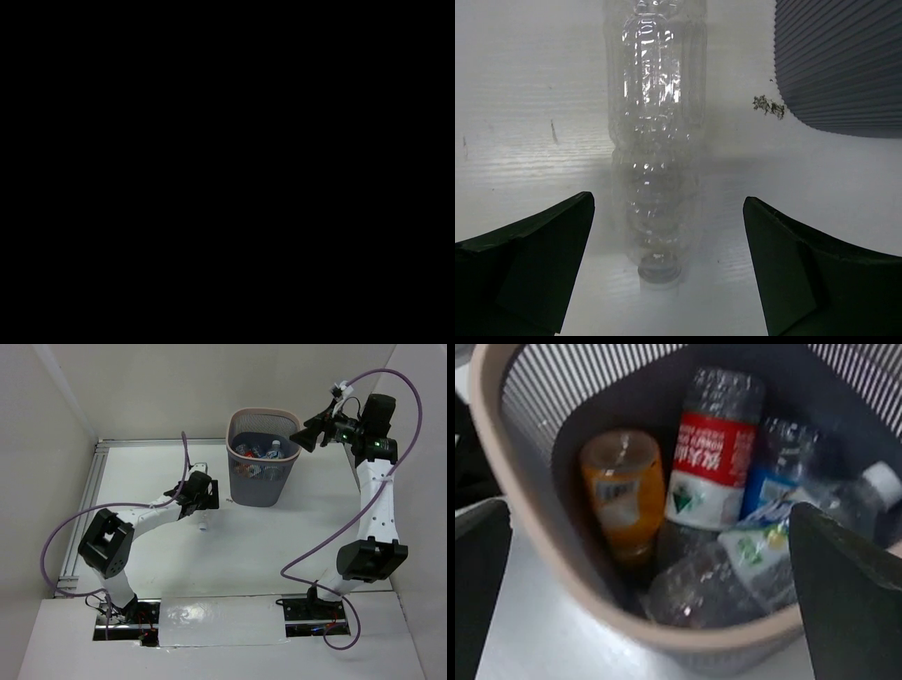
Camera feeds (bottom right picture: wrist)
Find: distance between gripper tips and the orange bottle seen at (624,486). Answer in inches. 10.5 inches
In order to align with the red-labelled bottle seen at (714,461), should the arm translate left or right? right
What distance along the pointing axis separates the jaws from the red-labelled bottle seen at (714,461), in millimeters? 181 millimeters
